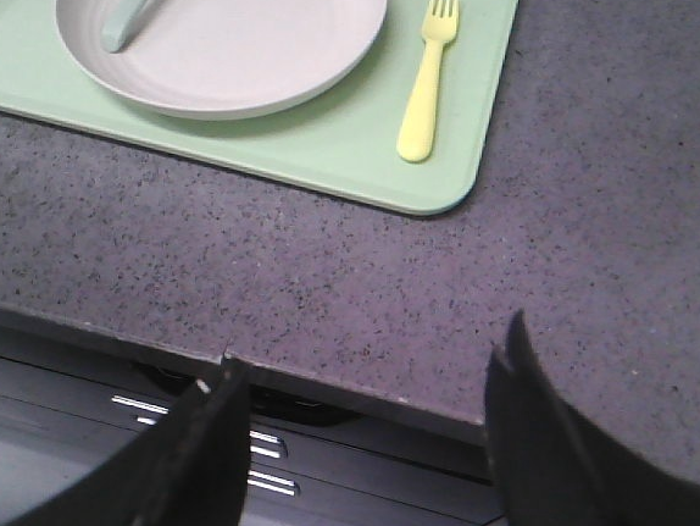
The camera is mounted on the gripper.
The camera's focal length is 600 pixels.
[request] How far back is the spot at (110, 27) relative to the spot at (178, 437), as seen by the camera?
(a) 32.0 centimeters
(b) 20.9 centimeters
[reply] a
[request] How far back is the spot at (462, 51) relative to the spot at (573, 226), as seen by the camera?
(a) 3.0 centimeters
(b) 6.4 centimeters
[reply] b
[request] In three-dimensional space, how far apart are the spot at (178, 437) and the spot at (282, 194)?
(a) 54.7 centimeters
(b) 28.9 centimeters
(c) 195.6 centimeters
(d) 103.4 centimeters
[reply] b
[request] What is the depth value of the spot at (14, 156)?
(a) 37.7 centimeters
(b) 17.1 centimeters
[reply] a
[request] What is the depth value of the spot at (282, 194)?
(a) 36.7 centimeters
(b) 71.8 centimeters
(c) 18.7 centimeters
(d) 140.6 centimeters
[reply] a
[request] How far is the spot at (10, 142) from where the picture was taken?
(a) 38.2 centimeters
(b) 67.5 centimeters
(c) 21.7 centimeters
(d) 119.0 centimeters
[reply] a
